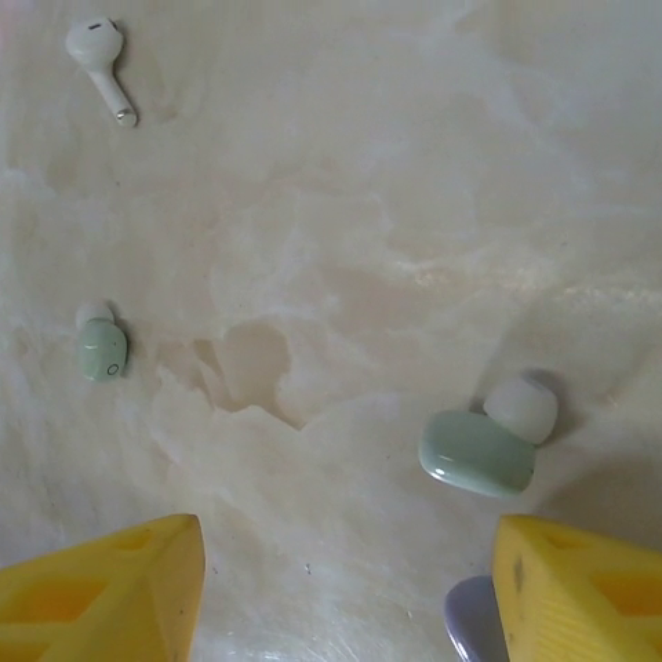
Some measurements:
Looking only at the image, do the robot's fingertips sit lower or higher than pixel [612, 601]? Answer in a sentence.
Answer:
The robot's fingertips are higher in the image.
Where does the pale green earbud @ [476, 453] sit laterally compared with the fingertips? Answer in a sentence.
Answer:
Centering the tool tip on the pale green earbud @ [476, 453] calls for a sideways translation of 0.021 meters to the right.
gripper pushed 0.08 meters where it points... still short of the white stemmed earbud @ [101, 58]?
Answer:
yes
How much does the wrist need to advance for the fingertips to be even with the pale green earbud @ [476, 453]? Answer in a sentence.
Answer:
In the gripper's forward direction, the gap from the tips to the pale green earbud @ [476, 453] measures 0.007 meters.
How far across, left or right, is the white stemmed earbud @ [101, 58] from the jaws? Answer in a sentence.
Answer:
The lateral move that lines the hand up with the white stemmed earbud @ [101, 58] is 0.076 meters to the left.
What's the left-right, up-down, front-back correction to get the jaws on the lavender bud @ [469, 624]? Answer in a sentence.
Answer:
In gripper coordinates, the offset from the fingertips to the lavender bud @ [469, 624] is 0.023 meters to the right, 0.024 meters down and 0.000 meters forward.
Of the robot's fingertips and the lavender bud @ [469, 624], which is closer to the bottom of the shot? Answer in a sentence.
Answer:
The lavender bud @ [469, 624] is closer to the bottom edge than the robot's fingertips.
